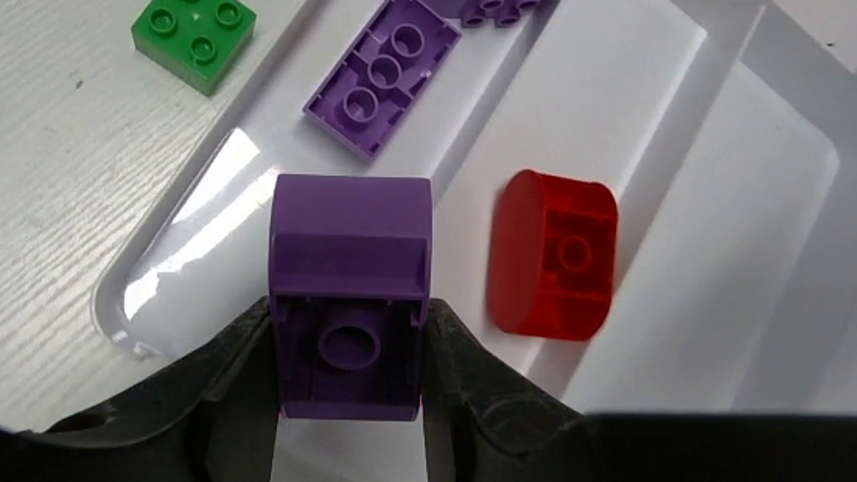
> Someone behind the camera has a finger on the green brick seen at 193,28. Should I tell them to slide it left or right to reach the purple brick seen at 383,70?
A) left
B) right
B) right
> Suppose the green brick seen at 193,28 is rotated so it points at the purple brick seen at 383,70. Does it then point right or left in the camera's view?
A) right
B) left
A) right
